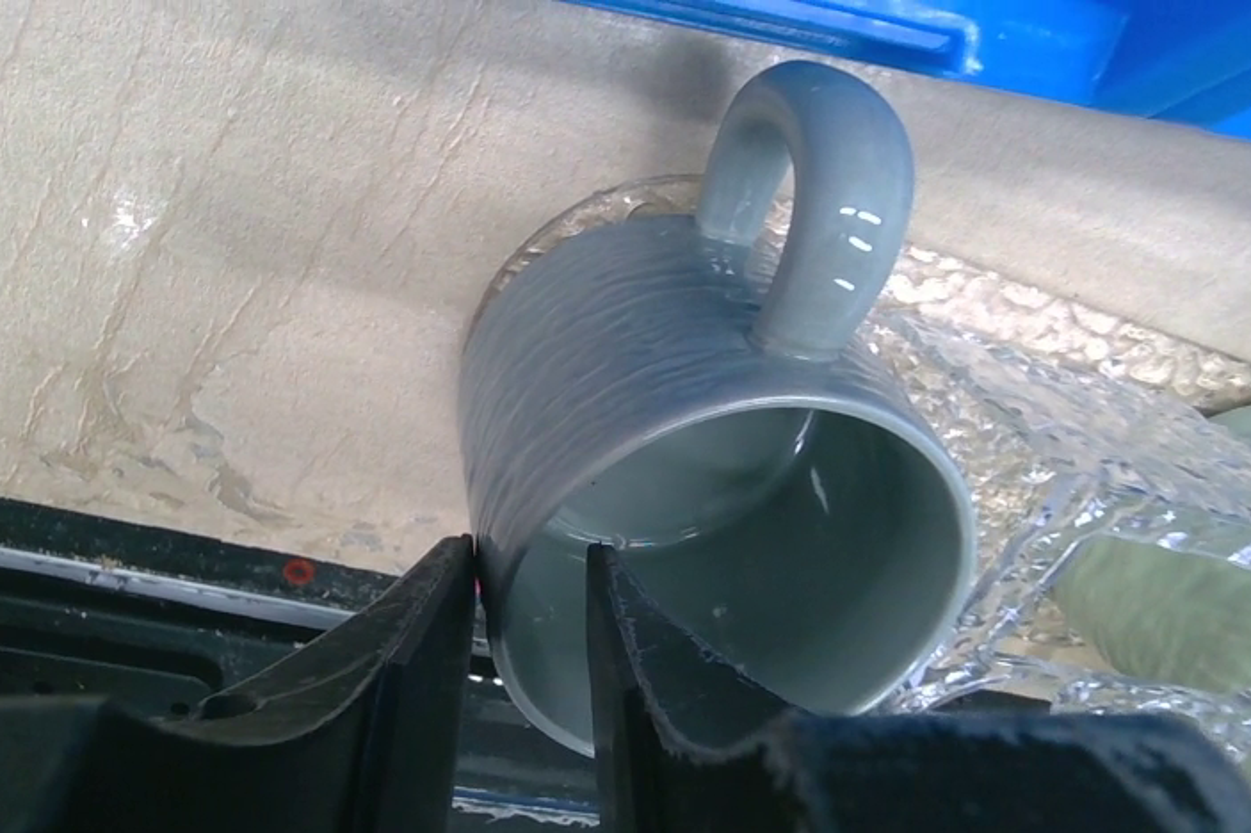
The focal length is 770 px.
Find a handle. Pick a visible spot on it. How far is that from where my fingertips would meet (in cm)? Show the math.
Where the fingertips would meet: pixel (530, 558), depth ≈ 14.8 cm
Handle: pixel (812, 120), depth ≈ 11.7 cm
Ahead = object depth − fingertip depth = 11.7 − 14.8 = -3.1 cm
Right of the fingertips ≈ 4.5 cm
Down from the fingertips ≈ -7.2 cm
Total distance = √(ahead² + right² + down²) = √((-3.1)² + 4.5² + (-7.2)²) = 9.0 cm
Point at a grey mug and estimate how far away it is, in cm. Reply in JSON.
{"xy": [634, 339], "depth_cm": 13.6}
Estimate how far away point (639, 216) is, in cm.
18.6
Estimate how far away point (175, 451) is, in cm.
21.1
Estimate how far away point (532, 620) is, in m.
0.165
